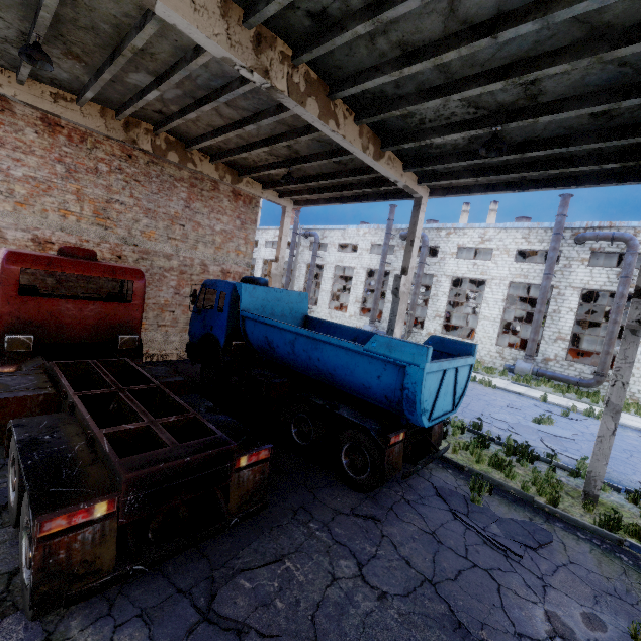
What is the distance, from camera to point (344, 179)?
11.4m

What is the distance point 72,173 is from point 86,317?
554 cm

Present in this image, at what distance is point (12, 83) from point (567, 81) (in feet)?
42.1

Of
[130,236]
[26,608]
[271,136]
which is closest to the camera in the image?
[26,608]

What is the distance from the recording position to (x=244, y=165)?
42.0 feet

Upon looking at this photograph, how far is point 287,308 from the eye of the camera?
35.3 ft

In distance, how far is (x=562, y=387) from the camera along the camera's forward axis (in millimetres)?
20320

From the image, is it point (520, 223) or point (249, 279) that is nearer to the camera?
point (249, 279)

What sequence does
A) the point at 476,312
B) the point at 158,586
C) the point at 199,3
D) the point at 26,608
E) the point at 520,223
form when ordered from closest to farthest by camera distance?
the point at 26,608, the point at 158,586, the point at 199,3, the point at 520,223, the point at 476,312

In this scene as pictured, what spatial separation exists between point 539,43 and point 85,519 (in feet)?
29.3

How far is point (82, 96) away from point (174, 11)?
6222mm

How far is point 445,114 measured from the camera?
7.33m

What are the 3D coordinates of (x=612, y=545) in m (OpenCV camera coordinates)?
(5.64, 4.35, 6.29)

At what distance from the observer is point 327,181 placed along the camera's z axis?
39.0 ft

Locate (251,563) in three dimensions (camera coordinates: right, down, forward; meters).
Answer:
(-0.97, 3.39, 4.52)

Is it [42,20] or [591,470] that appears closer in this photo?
[42,20]

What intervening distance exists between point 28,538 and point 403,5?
8.30 meters

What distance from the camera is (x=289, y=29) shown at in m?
5.86

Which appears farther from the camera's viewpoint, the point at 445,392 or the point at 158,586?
the point at 445,392

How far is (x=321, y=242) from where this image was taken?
38.7 m

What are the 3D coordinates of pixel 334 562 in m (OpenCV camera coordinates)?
(0.20, 3.60, 4.82)

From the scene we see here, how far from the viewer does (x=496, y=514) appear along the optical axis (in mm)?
6673

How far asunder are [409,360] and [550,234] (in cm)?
2442
